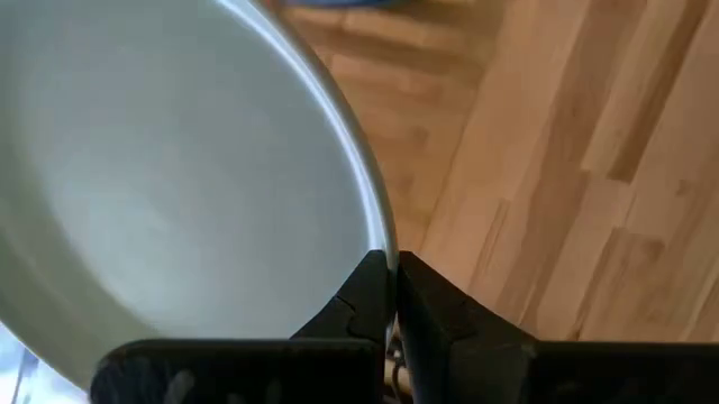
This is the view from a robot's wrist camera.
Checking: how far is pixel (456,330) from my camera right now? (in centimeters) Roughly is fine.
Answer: Roughly 6 cm.
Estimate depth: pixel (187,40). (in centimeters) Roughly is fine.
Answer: Estimated at 10 cm.
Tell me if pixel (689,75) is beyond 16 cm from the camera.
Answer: Yes.
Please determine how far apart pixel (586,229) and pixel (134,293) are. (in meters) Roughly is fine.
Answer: Roughly 0.36 m in a straight line.
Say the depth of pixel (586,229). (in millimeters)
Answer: It's about 336 mm away.
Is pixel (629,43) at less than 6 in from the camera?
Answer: No.
